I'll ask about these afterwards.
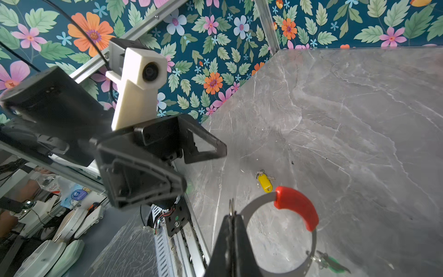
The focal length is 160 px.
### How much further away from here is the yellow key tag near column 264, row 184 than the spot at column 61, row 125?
Close to 0.199 metres.

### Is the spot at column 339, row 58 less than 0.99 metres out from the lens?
Yes.

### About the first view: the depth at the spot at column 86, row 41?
Around 0.499 metres.

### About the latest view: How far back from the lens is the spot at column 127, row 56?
The camera is 0.139 metres from the spot at column 127, row 56.

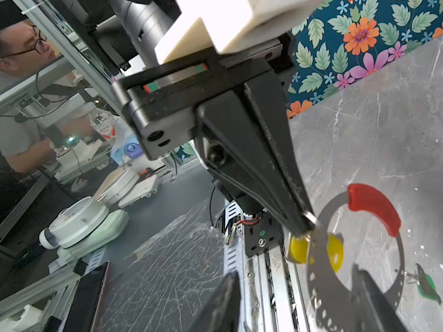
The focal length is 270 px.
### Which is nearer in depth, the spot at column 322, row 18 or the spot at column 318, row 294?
The spot at column 318, row 294, it seems.

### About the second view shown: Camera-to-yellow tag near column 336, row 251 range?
The yellow tag near column 336, row 251 sits about 0.139 metres away.

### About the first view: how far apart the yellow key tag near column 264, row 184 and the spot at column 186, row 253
That's roughly 0.241 metres.

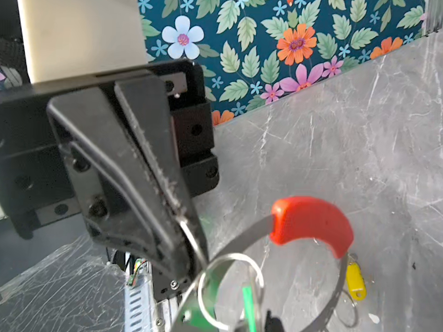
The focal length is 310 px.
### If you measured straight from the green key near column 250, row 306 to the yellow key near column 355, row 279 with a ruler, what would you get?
I'd say 0.368 metres.

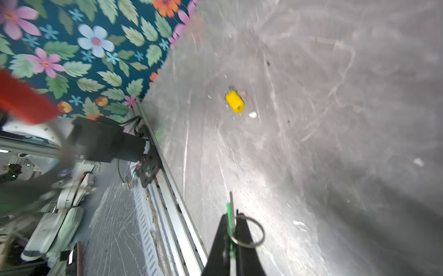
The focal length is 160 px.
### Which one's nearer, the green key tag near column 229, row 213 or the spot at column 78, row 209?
The green key tag near column 229, row 213 sits closer.

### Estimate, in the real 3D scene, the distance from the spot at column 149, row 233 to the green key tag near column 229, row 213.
That's roughly 0.307 metres.

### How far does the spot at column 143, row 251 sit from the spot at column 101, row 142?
Approximately 0.217 metres.

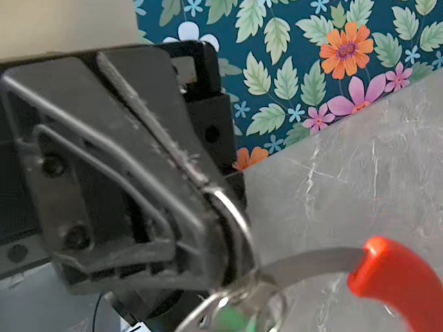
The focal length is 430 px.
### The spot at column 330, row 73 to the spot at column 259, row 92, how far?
0.135 metres or so.

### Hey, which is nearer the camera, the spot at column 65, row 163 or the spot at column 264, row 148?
The closer one is the spot at column 65, row 163.

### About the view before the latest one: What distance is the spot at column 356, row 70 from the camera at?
Somewhere near 0.177 metres.

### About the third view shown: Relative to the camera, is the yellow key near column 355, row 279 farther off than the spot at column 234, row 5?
No.

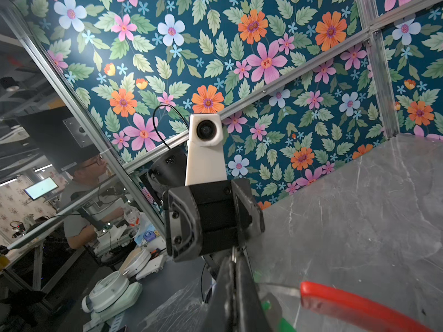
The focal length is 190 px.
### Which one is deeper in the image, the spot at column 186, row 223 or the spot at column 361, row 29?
It would be the spot at column 361, row 29.

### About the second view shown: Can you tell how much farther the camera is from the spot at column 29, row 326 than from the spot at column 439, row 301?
By about 0.464 metres.

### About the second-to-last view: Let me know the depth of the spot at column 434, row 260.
0.450 metres, roughly.

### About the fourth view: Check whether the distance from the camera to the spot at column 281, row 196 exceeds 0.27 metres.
No.

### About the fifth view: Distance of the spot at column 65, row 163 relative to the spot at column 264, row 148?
The distance is about 0.707 metres.

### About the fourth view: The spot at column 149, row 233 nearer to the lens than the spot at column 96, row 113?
Yes.

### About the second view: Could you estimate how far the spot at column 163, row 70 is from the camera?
0.137 metres from the camera.

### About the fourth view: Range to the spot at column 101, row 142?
0.314 metres or so.

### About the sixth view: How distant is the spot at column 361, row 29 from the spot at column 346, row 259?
That's roughly 0.747 metres.

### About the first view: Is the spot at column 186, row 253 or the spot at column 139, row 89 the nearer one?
The spot at column 139, row 89.

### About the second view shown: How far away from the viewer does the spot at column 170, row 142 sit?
It's roughly 0.148 metres from the lens.

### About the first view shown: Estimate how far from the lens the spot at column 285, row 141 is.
Around 0.425 metres.

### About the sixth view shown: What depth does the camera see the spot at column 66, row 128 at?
The depth is 0.752 metres.

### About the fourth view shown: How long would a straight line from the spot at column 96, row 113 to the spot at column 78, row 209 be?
I get 0.330 metres.

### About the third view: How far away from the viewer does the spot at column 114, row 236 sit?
I'd estimate 0.131 metres.

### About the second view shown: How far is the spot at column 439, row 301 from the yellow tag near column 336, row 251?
Looks like 0.258 metres.

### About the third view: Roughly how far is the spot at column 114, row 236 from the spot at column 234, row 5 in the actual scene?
They're about 0.648 metres apart.

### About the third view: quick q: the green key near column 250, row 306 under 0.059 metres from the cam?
No.

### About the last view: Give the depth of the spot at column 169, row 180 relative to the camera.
That's 0.281 metres.

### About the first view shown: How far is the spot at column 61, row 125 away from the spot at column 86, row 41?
Approximately 0.510 metres.

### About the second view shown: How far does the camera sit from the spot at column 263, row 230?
0.501 metres from the camera.

